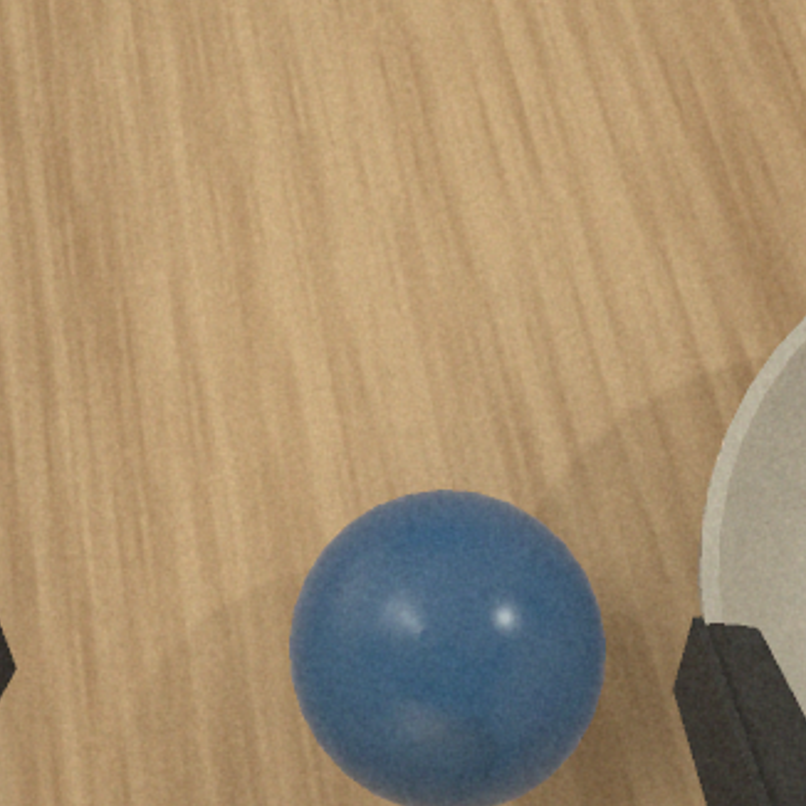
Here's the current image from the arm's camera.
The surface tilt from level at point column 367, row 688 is 24 deg.
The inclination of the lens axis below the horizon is 70 deg.
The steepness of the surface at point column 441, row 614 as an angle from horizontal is 9 deg.
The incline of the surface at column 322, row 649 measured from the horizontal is 40 deg.
